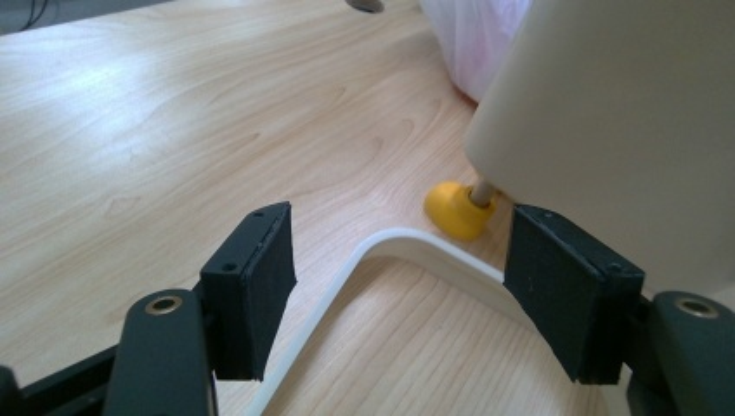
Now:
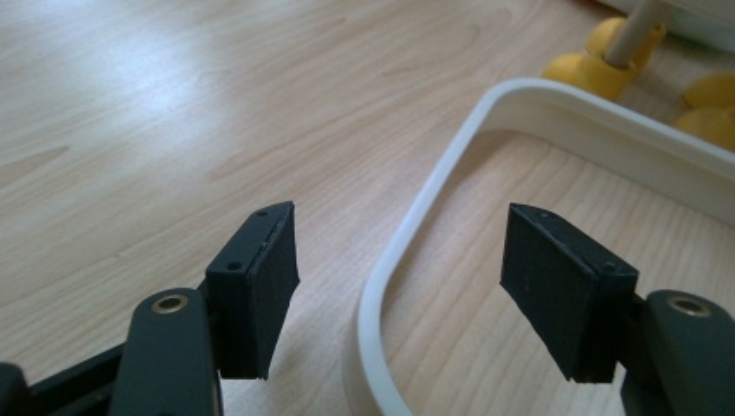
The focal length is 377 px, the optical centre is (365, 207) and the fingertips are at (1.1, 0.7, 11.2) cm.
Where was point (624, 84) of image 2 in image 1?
[484, 221]
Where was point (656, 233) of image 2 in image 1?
[496, 356]
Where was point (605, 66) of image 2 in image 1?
[470, 205]
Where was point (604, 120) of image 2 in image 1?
[457, 263]
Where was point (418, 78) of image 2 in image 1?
[317, 202]
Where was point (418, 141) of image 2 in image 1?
[306, 272]
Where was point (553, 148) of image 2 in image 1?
[425, 273]
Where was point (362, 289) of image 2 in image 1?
out of view
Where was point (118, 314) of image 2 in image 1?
out of view
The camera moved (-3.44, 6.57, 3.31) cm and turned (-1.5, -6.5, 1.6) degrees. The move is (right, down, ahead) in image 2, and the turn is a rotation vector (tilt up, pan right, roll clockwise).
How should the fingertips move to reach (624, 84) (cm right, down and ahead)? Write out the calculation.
Same point in image 1: (484, 221)
Lens distortion: small
Corrected for the turn = (484, 221) rotated by (1.5, 6.5, -1.6) degrees = (533, 207)
Parallax in y = 207 - 84 = 123 px
Pixels from centre = 207 - 207 = 0 px
Depth = (focal length · move down - pixels from centre · move ahead) / parallax = (377 · 6.57 - 0 · 3.31) / 123 = (2476.89 - 0) / 123 = 2476.89 / 123 = 20.1 cm
Right of the camera ≈ 14.0 cm
Down from the camera ≈ -6.7 cm
Offset = (right, down, depth) - fingertips = (14.0, -6.7, 20.1) - (1.1, 0.7, 11.2) = (12.9, -7.4, 8.9) cm
Between the fingers? no
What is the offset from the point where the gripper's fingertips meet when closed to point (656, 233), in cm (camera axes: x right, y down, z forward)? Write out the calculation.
Same point in image 1: (496, 356)
Lens distortion: small
Corrected for the turn = (496, 356) rotated by (1.5, 6.5, -1.6) degrees = (549, 347)
Parallax in y = 347 - 233 = 114 px
Pixels from centre = 347 - 207 = 140 px
Depth = (focal length · move down - pixels from centre · move ahead) / parallax = (377 · 6.57 - 140 · 3.31) / 114 = (2476.89 - 463.4) / 114 = 2013.49 / 114 = 17.7 cm
Right of the camera = (x - centre x) · depth / focal length = (656 - 365) · 17.7 / 377 = 13.7 cm
Down from the camera = (y - centre y) · depth / focal length = (233 - 207) · 17.7 / 377 = 1.2 cm
Offset = (right, down, depth) - fingertips = (13.7, 1.2, 17.7) - (1.1, 0.7, 11.2) = (12.6, 0.5, 6.5) cm
Between the fingers? no
